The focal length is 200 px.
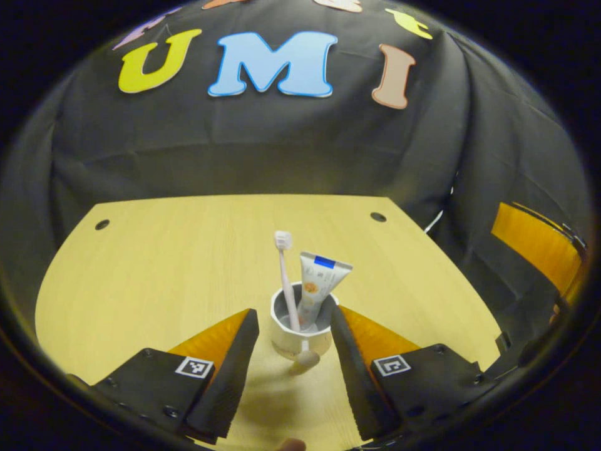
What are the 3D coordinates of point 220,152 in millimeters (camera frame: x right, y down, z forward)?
(-257, -272, 577)

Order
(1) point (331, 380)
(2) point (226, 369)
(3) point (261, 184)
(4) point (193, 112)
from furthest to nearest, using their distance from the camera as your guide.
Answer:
(3) point (261, 184), (4) point (193, 112), (1) point (331, 380), (2) point (226, 369)

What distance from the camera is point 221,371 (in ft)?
0.196

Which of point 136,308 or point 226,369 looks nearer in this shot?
point 226,369

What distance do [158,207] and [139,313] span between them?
1.382 ft

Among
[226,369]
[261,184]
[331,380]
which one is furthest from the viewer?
[261,184]

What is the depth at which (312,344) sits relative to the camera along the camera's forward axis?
8.31 inches

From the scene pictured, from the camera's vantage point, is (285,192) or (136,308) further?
(285,192)

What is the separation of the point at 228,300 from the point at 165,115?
647mm

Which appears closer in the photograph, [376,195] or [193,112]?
[193,112]

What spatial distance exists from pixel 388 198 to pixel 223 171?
2.224ft

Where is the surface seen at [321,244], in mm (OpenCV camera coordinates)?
(53, 55, 501)

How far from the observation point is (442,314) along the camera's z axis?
338 mm

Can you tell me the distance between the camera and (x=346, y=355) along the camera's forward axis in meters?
0.086

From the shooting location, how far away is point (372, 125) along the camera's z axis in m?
0.588

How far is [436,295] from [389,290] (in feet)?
0.471

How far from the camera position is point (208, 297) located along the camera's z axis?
0.320m

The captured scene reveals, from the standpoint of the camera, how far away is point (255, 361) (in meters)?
0.236

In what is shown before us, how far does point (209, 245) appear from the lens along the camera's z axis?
1.440 ft

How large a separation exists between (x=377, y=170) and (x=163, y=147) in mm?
788

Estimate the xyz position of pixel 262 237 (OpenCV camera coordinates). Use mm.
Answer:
(-95, 33, 495)

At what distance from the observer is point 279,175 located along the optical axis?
67.0 cm

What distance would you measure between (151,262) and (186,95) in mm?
557
